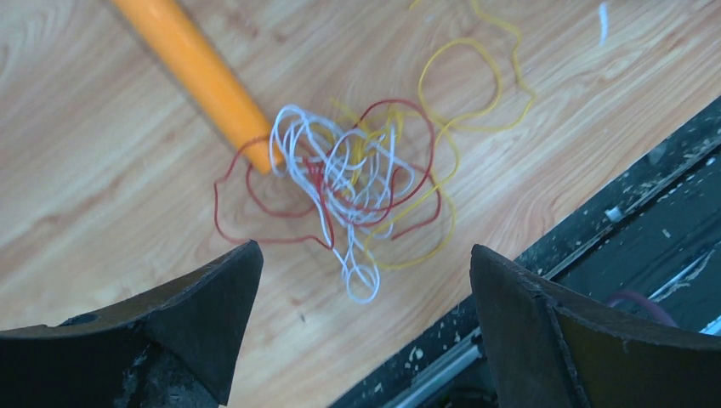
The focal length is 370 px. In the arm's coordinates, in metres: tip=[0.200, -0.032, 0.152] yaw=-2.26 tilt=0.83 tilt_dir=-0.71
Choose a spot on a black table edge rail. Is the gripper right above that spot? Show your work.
Black table edge rail: at (568, 237)
Going straight down, the gripper lands at: (358, 217)
Gap right in the image ≈ 0.189 m
Gap up in the image ≈ -0.019 m
Image right, in the arm's axes = (cos(yaw), sin(yaw)) = (cos(-2.26), sin(-2.26)) = (-0.636, -0.772)
Image up, in the arm's axes = (-sin(yaw), cos(yaw)) = (0.772, -0.636)
Move = gap right · image right + gap up · image up = 0.189 · (-0.636, -0.772) + (-0.019) · (0.772, -0.636) = (-0.135, -0.134) m
Goal = tip + move = (0.200, -0.032) + (-0.135, -0.134) = (0.065, -0.166) m
Length of the move = √((-0.135)² + (-0.134)²) = 0.190 m
Lined up (within 0.02 m)? 0.190 ≥ 0.02, so no
